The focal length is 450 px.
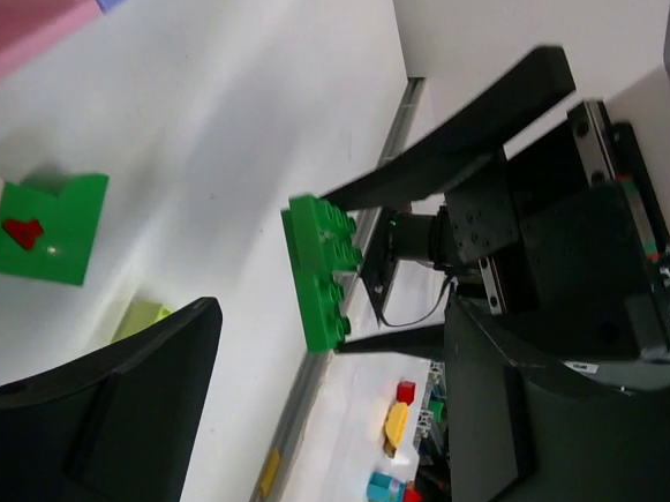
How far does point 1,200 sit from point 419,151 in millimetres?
158

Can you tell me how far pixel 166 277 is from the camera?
264mm

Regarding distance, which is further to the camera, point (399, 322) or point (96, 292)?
point (399, 322)

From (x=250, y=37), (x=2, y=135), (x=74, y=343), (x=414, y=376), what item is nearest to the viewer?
(x=2, y=135)

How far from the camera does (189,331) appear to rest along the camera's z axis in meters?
0.118

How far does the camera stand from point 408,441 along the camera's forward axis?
829 millimetres

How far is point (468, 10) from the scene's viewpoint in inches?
24.61

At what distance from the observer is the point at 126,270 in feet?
0.779

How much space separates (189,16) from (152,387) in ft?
0.793

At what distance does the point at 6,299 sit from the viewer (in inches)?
7.23

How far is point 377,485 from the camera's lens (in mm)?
652

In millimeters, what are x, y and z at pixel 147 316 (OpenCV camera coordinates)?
(-98, 34, 234)

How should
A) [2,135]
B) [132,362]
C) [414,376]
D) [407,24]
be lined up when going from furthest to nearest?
[414,376] > [407,24] > [2,135] > [132,362]

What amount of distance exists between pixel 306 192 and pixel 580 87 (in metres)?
0.497

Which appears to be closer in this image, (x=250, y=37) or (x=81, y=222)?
(x=81, y=222)

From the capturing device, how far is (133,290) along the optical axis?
242 mm

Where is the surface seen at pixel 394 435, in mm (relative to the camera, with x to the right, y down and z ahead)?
(94, 289, 702)

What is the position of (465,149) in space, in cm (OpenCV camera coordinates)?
(5.4, -4.2, 18.8)

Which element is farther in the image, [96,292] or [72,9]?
[96,292]

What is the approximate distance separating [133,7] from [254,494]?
0.357 metres

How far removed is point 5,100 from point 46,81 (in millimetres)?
21

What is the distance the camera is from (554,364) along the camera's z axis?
0.088m

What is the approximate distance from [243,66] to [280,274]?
0.163 meters
